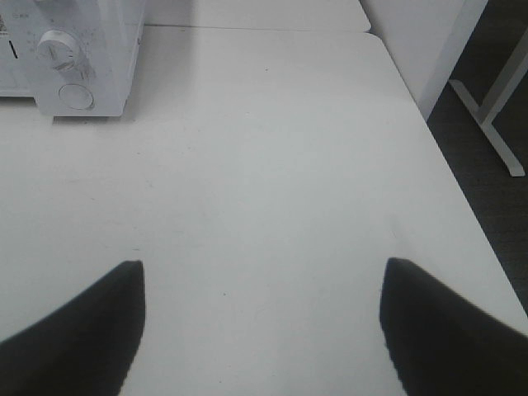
The sideways correction needed to align the end effector with the round button near 74,95 is 20.9 centimeters left.
The sideways correction needed to align the end effector with the round control near 58,49 is 19.8 centimeters left.
Along the gripper's pointing direction, the round button near 74,95 lies ahead of the fingertips by 38.4 centimeters.
